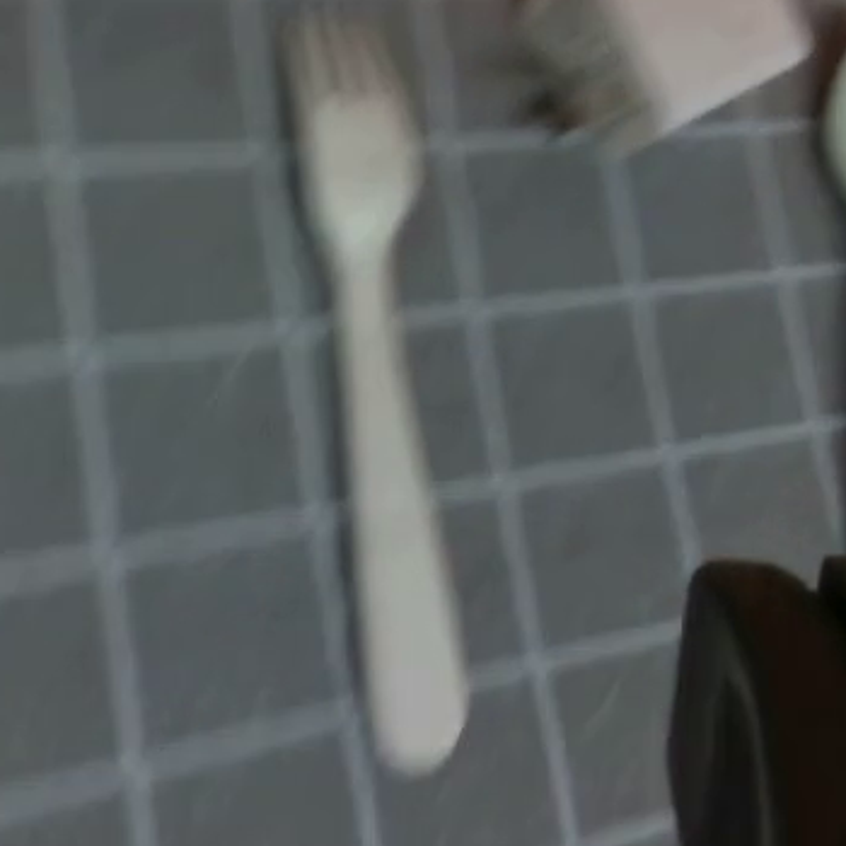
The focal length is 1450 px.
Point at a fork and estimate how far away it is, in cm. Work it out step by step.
Position in the image: (363, 163)
Endpoints: (344, 23), (436, 764)
Size in the image = √((436 − 344)² + (764 − 23)²) = 747 px
Physical size ≈ 17.2 cm
Distance = focal length × physical size / size in the image = 1450 × 17.2 / 747 = 33.4 cm
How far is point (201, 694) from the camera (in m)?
0.300
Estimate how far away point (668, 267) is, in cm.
37.5
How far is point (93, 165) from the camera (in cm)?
31.8
